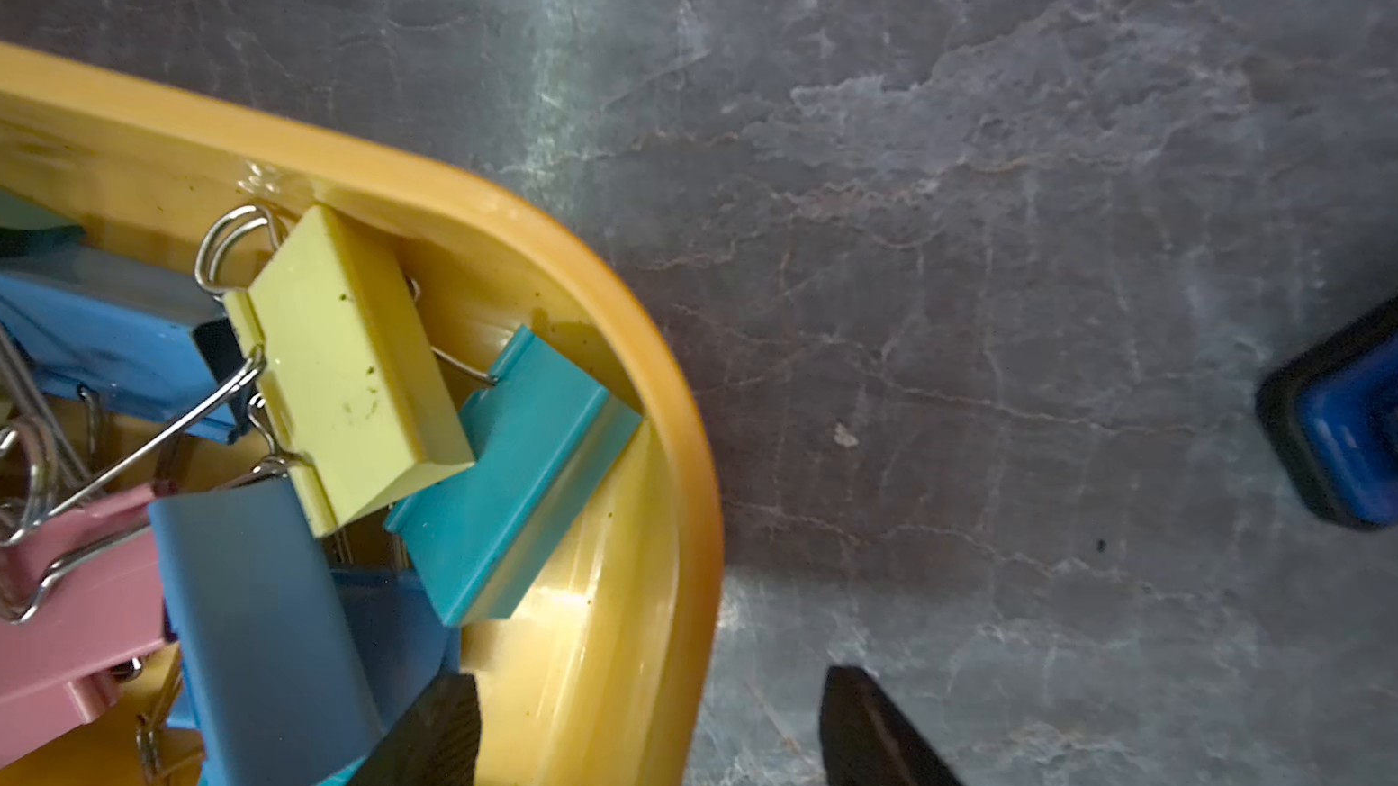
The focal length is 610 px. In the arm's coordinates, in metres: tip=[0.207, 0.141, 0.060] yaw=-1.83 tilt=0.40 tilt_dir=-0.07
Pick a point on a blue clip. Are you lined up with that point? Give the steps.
Blue clip: at (547, 428)
Going straight down, the gripper lands at: (645, 712)
Offset right in the image ≈ -0.021 m
Offset up in the image ≈ 0.037 m
Image right, in the arm's axes = (cos(yaw), sin(yaw)) = (cos(-1.83), sin(-1.83)) = (-0.256, -0.967)
Image up, in the arm's axes = (-sin(yaw), cos(yaw)) = (0.967, -0.256)
Move = offset right × image right + offset up × image up = -0.021 × (-0.256, -0.967) + 0.037 × (0.967, -0.256) = (0.041, 0.011) m
Target = tip + move = (0.207, 0.141) + (0.041, 0.011) = (0.248, 0.152) m
Length of the move = √(0.041² + 0.011²) = 0.042 m
Lined up (within 0.02 m)? 0.042 ≥ 0.02, so no
